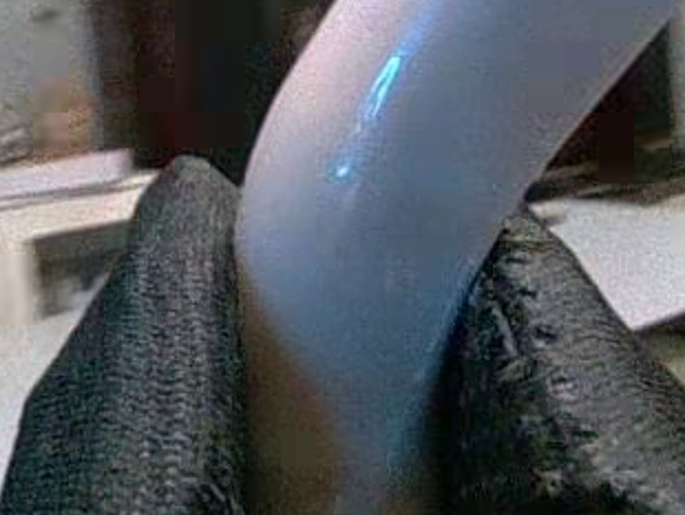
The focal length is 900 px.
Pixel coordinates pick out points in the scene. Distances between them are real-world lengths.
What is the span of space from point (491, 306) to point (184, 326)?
0.024m

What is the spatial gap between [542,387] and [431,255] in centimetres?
1.4

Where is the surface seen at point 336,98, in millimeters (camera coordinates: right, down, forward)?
(0, -13, 73)

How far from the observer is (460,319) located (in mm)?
76

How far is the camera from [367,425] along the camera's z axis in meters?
0.077

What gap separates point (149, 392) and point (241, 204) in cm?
2.4

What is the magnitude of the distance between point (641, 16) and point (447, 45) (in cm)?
1.6

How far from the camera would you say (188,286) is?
72 millimetres

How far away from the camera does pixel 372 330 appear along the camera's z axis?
0.244ft

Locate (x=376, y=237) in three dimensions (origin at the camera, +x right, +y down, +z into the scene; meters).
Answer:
(0.003, -0.002, 0.072)

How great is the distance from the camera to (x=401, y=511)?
8.1 cm

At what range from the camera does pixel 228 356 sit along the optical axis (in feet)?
0.225

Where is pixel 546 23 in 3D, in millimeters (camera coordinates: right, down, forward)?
(16, -18, 69)

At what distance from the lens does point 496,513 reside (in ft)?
0.216

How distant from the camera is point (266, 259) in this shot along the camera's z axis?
0.076m

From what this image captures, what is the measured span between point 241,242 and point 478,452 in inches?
1.03

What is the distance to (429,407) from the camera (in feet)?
0.254
